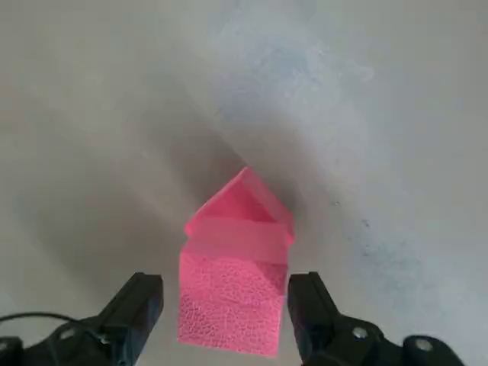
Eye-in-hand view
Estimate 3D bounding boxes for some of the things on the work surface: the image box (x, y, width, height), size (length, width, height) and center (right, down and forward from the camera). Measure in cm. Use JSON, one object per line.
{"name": "pink foam block", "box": [178, 169, 115, 187], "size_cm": [7.9, 7.4, 12.5], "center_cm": [-0.2, 4.8, 21.7]}

